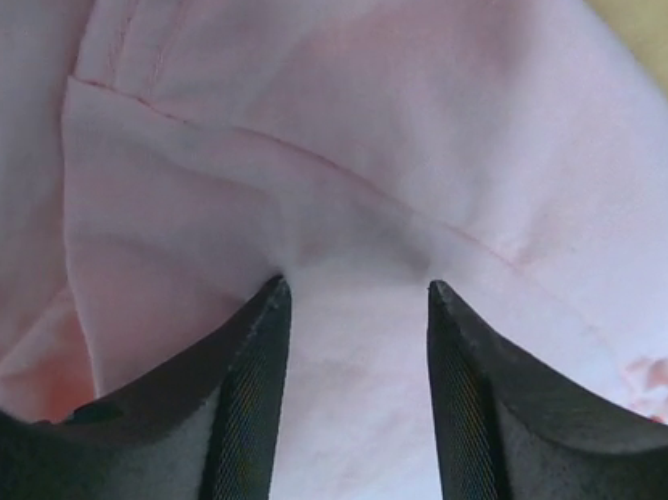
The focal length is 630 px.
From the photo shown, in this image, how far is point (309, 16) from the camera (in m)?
0.117

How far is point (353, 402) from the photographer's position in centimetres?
17.9

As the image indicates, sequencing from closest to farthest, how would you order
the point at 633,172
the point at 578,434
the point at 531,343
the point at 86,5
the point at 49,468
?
the point at 49,468 → the point at 578,434 → the point at 86,5 → the point at 633,172 → the point at 531,343

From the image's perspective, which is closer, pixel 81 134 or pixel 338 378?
pixel 81 134

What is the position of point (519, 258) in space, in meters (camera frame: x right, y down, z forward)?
(0.050, 0.002, 0.169)

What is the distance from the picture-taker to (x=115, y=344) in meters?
0.142

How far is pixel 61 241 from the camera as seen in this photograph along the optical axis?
0.434ft

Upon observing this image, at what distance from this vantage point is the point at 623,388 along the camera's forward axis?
8.73 inches

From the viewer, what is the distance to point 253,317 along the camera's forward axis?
0.386ft

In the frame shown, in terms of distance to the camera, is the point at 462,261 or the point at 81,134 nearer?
the point at 81,134

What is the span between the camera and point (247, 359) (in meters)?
0.098

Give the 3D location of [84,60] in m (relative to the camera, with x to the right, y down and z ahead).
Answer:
(-0.044, -0.034, 0.111)

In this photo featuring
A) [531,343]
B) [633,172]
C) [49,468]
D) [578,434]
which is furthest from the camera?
[531,343]

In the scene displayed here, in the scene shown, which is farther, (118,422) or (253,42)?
(253,42)

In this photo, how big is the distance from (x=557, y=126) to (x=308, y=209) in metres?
0.065

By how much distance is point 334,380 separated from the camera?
0.570 ft

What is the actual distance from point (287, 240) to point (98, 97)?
50 mm

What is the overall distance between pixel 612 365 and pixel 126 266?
163mm

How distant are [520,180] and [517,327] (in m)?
0.053

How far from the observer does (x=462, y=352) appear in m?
0.101

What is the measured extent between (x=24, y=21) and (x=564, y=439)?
103mm

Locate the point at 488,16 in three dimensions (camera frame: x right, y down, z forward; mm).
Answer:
(33, -49, 128)

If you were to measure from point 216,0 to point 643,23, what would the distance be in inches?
4.27
